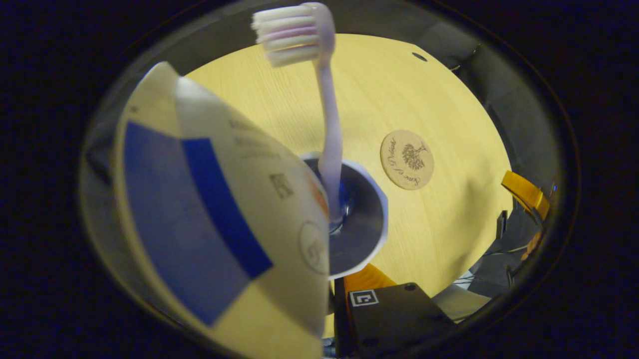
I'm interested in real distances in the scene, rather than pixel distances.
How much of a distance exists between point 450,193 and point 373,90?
23.5cm

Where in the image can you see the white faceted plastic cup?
[372, 219]

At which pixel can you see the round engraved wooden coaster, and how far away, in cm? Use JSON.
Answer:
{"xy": [407, 160], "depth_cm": 19.7}

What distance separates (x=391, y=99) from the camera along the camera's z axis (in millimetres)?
211

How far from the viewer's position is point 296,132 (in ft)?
0.654

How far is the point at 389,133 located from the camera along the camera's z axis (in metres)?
0.202

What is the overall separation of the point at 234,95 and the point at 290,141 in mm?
147

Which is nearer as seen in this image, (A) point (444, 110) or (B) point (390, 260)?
(B) point (390, 260)

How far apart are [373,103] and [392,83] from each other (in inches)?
3.44

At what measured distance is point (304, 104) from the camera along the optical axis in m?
0.203

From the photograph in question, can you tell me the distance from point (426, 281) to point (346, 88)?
41.2 centimetres

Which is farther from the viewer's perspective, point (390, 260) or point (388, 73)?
point (388, 73)

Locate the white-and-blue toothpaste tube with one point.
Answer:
(209, 219)

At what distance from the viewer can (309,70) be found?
0.213m

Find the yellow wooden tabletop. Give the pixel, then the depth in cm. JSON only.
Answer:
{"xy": [439, 99], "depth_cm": 22.4}

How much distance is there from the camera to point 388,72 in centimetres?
22.1

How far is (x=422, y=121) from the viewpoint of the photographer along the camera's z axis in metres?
0.209

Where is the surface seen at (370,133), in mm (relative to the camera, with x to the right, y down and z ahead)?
(69, -73, 200)

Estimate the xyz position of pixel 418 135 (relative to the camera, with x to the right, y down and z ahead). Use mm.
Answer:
(155, -81, 203)

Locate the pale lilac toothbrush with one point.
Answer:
[330, 134]

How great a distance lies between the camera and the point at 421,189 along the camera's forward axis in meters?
0.194
